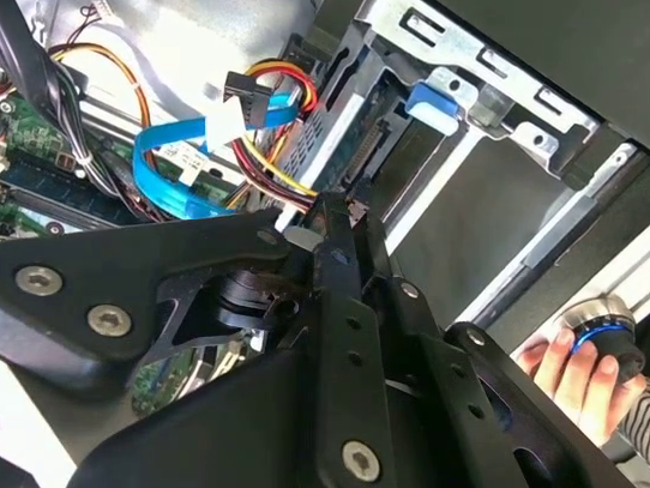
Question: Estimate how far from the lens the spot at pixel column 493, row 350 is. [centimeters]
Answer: 11.7 centimeters.

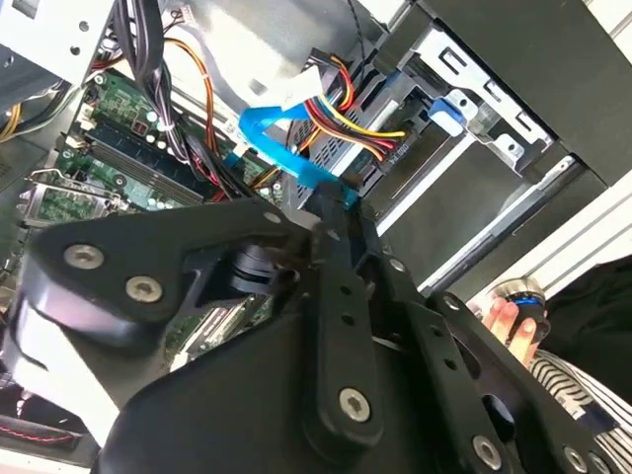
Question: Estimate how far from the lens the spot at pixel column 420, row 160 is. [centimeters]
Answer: 19.5 centimeters.

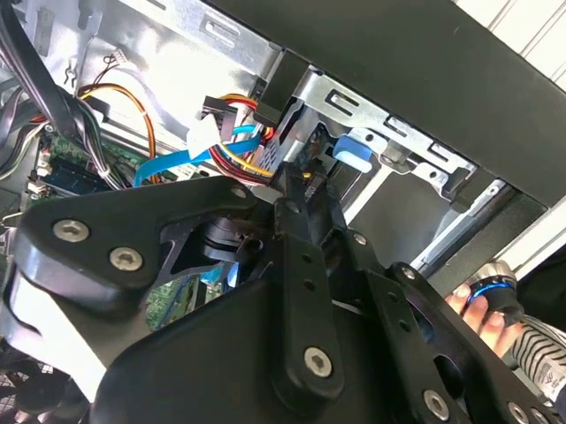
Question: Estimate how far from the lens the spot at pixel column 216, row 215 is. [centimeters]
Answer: 10.0 centimeters.

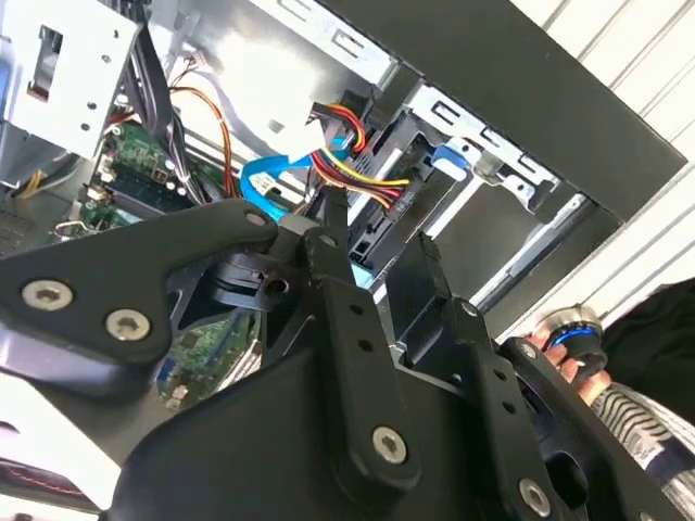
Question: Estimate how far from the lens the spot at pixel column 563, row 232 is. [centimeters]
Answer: 20.4 centimeters.

